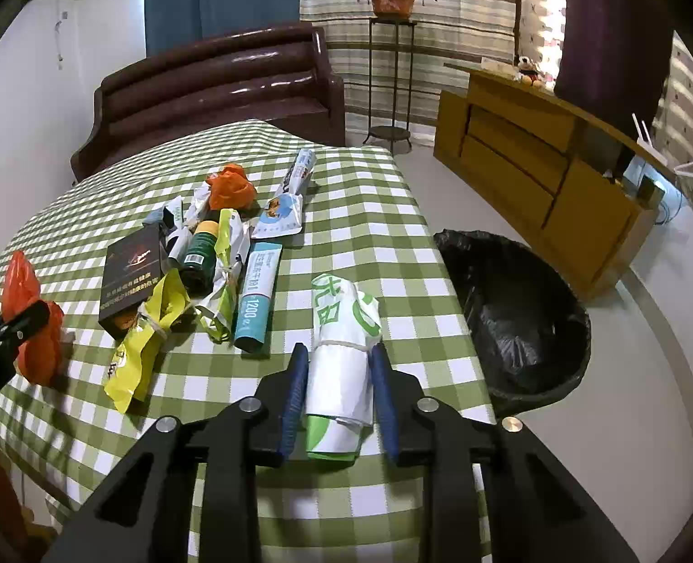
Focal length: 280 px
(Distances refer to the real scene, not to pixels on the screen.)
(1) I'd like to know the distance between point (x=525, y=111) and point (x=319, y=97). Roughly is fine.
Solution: 126 centimeters
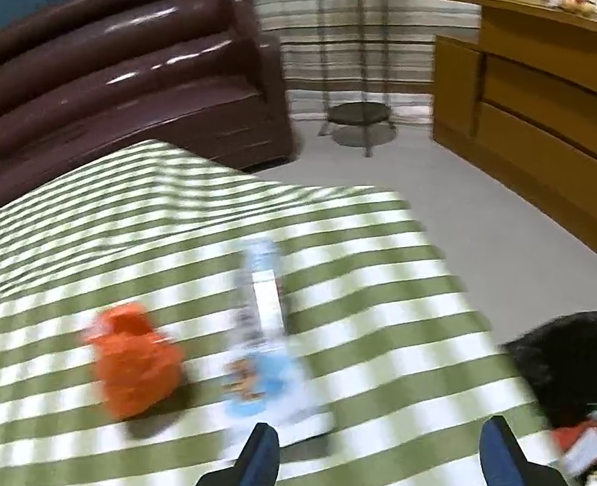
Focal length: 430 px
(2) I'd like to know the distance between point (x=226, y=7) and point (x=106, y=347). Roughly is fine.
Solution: 202 centimeters
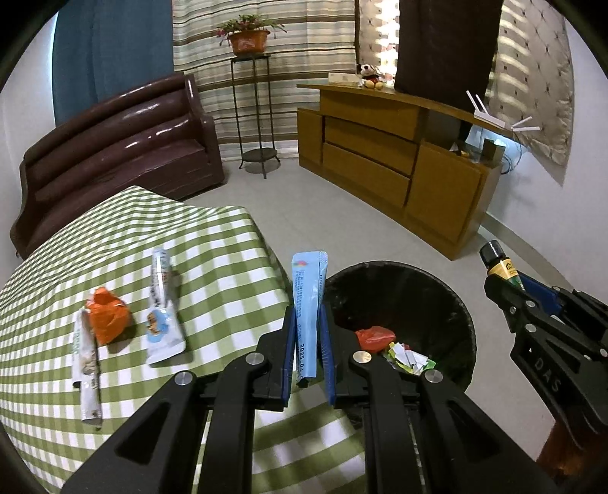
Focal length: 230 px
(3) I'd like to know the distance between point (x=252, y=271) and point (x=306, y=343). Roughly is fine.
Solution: 11 centimeters
